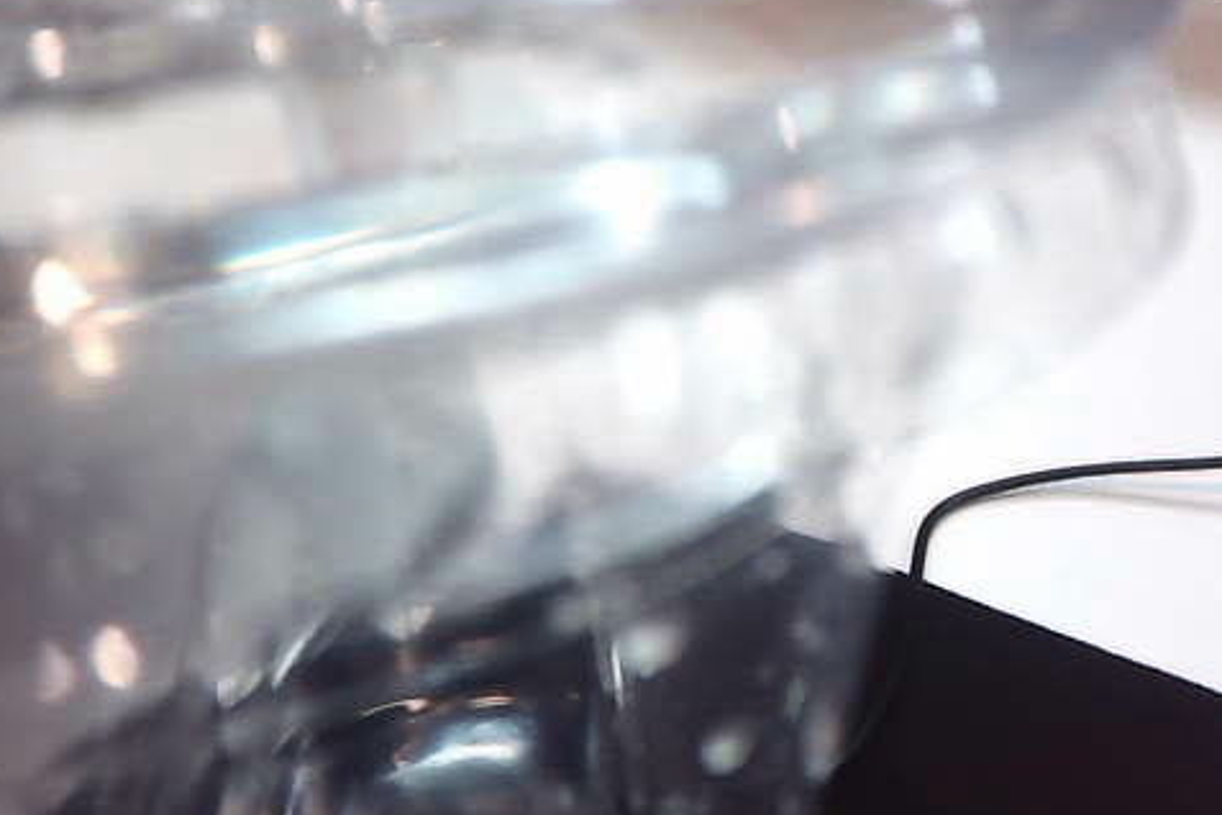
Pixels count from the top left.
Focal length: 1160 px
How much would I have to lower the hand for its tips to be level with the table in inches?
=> 4.6 inches
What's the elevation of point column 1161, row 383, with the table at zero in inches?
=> 0.0 inches
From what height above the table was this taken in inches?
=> 7.9 inches
